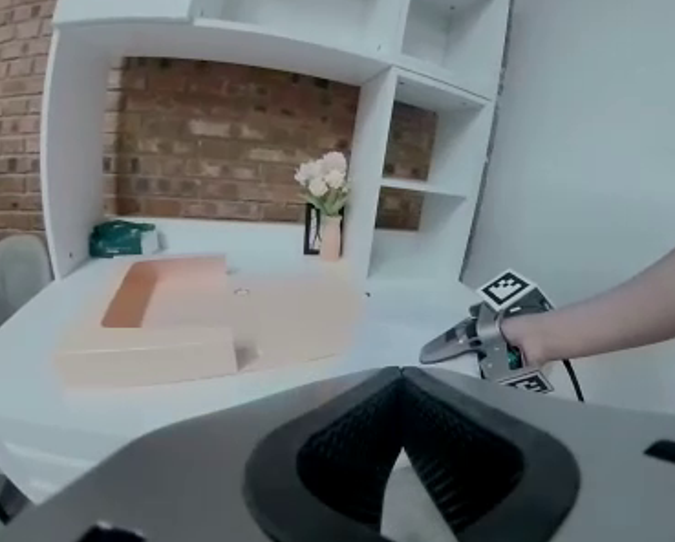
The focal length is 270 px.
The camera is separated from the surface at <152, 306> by 0.496 meters.
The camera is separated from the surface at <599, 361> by 0.536 meters.
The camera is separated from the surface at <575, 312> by 0.223 meters.
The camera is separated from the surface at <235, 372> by 0.374 meters.
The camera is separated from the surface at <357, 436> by 0.085 meters.
